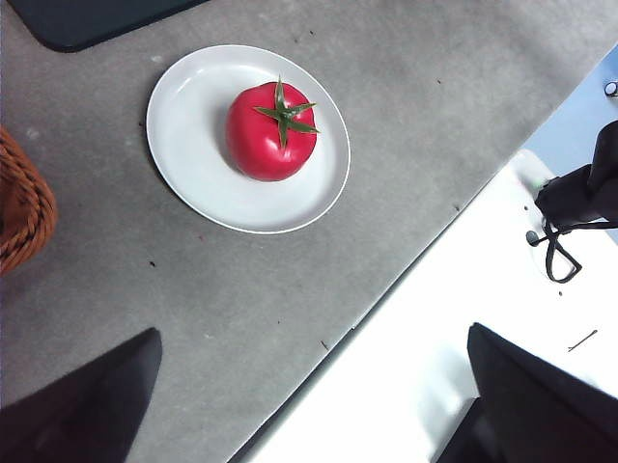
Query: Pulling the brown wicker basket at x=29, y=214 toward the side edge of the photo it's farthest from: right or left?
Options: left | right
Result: right
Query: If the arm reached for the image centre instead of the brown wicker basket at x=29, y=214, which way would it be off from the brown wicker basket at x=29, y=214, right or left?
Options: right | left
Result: right
